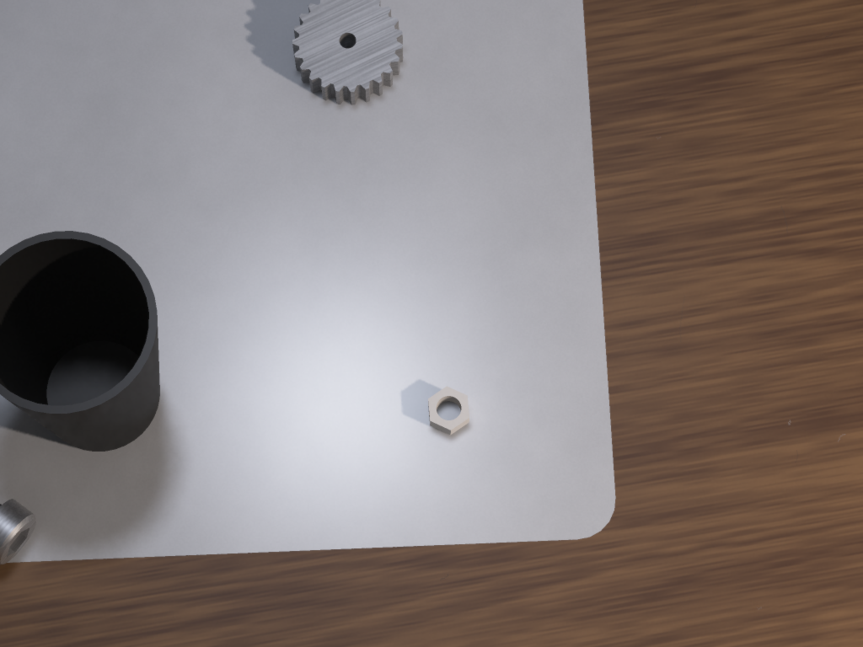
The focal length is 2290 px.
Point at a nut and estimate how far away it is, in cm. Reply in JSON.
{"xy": [455, 398], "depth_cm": 93.0}
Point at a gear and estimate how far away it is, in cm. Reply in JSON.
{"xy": [352, 63], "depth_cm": 96.2}
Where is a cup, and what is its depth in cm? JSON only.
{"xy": [79, 339], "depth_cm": 93.3}
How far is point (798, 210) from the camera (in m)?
0.961
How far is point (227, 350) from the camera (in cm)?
94.2
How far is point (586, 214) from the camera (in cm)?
96.0
